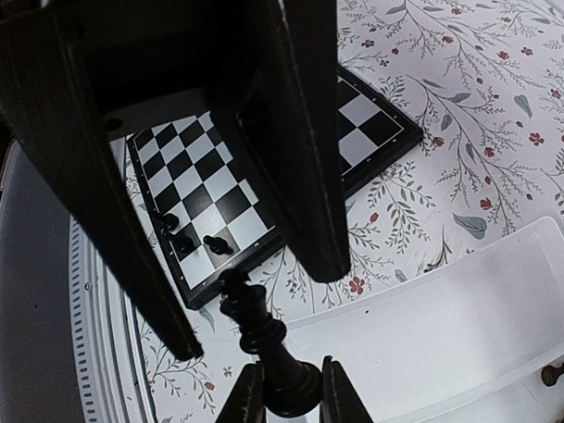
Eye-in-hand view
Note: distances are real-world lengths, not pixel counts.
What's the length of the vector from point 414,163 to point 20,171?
roughly 844mm
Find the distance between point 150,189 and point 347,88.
roughly 257mm
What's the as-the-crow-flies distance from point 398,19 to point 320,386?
roughly 446mm
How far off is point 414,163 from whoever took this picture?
roughly 279mm
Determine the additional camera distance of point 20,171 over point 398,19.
roughly 239mm
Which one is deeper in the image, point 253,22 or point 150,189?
point 150,189
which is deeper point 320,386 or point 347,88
point 347,88
